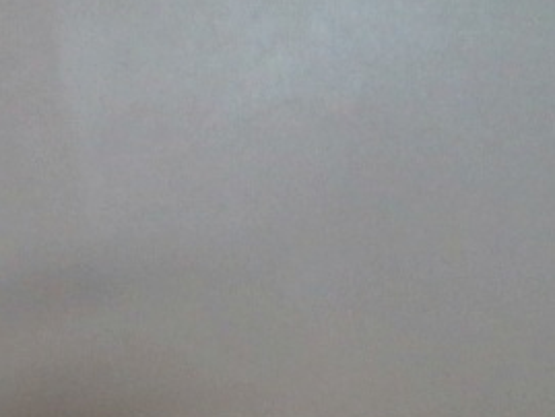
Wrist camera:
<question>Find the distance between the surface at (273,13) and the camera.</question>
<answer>62.6 centimeters</answer>
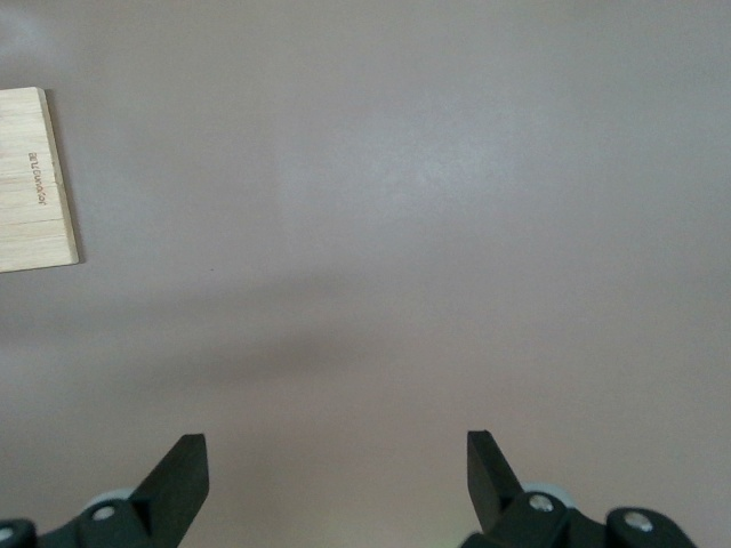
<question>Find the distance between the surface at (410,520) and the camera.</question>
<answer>69.3 centimeters</answer>
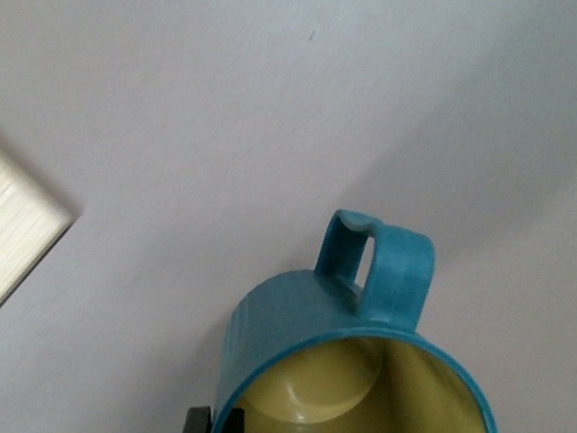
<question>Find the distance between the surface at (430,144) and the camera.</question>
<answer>31.0 centimeters</answer>
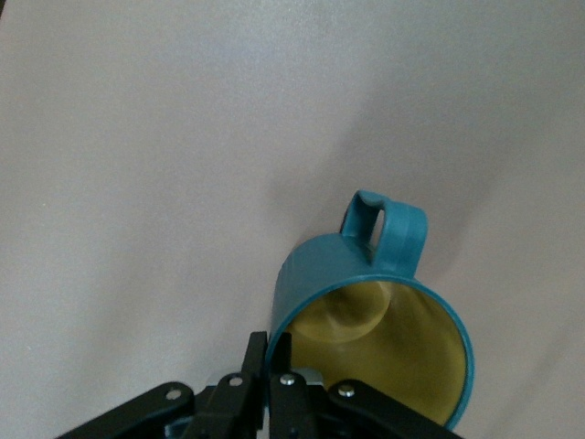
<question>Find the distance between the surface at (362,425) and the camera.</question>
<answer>9.8 centimeters</answer>
